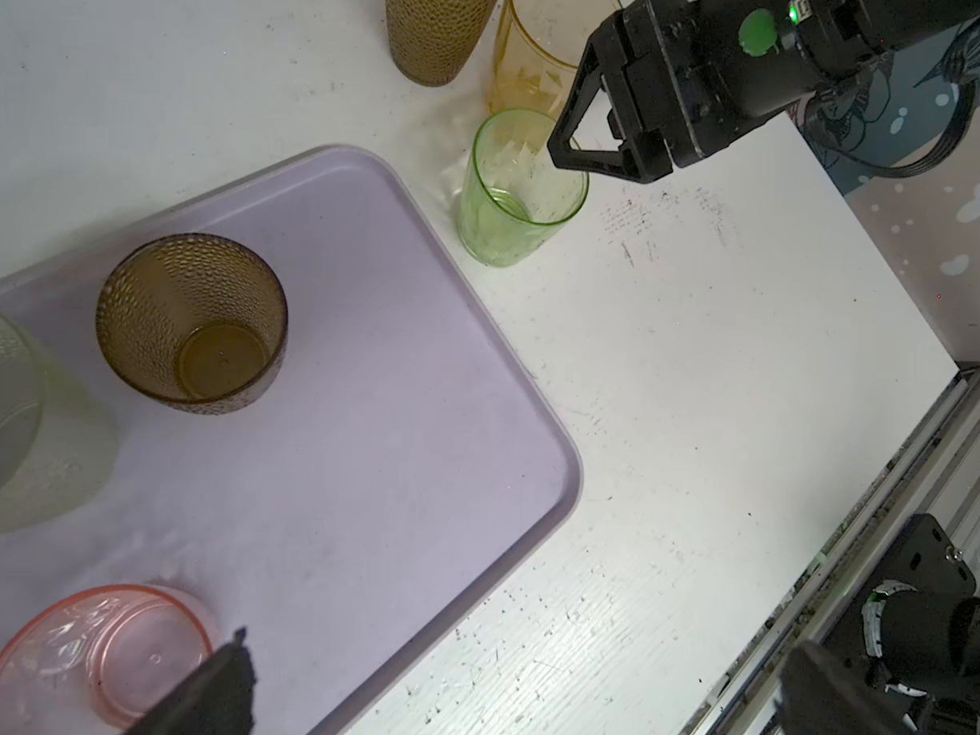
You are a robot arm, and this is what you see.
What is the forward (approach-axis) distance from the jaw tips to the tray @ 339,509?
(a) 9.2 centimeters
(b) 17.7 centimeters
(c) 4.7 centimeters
(b) 17.7 centimeters

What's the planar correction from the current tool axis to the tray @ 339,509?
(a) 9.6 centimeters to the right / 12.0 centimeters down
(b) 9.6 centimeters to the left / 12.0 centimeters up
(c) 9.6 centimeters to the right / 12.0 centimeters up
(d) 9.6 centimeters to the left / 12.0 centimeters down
(d) 9.6 centimeters to the left / 12.0 centimeters down

